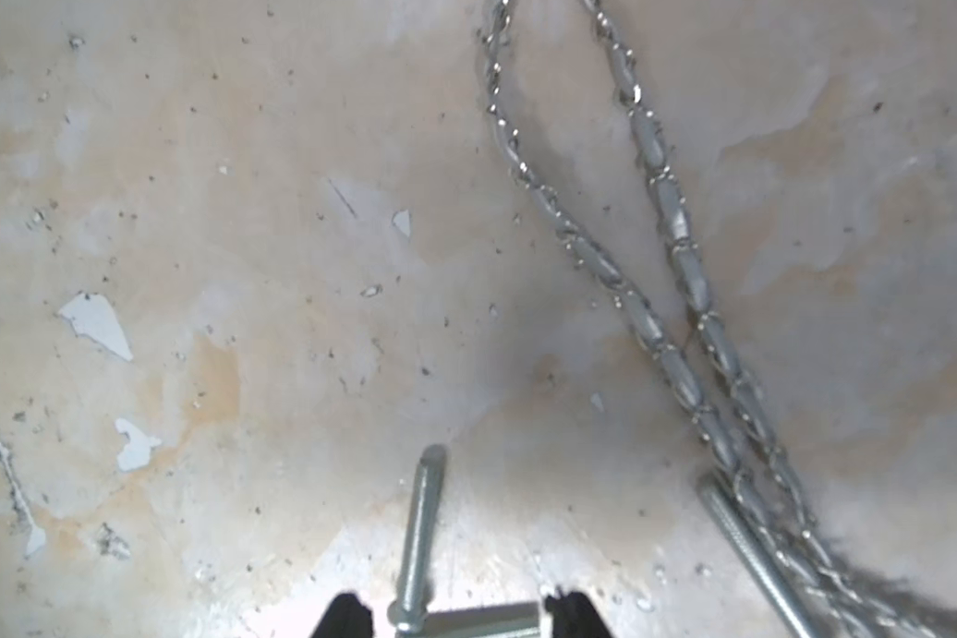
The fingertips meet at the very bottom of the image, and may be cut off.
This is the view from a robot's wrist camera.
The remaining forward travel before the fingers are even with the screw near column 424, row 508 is 39 millimetres.
